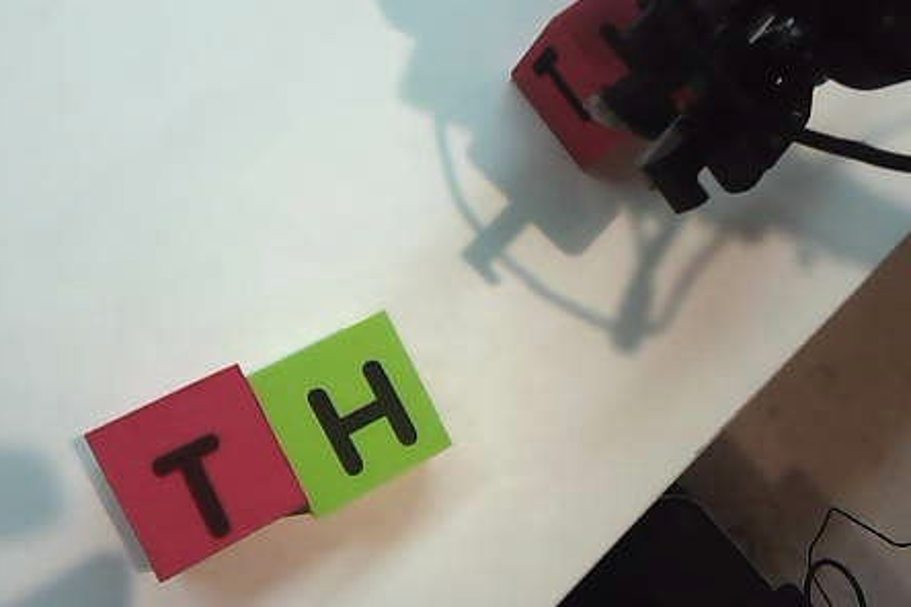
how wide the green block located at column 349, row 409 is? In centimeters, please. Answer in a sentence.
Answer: The width of the green block located at column 349, row 409 is 4.9cm.
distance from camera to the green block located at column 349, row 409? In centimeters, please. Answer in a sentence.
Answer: The green block located at column 349, row 409 lies at roughly 30.4cm from the camera.
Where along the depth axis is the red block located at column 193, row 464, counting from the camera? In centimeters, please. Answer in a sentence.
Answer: In this image, the depth of the red block located at column 193, row 464 is roughly 29.1cm.
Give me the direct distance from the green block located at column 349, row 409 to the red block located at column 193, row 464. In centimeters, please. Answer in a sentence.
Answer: distance from the green block located at column 349, row 409 to the red block located at column 193, row 464 is roughly 5.1cm
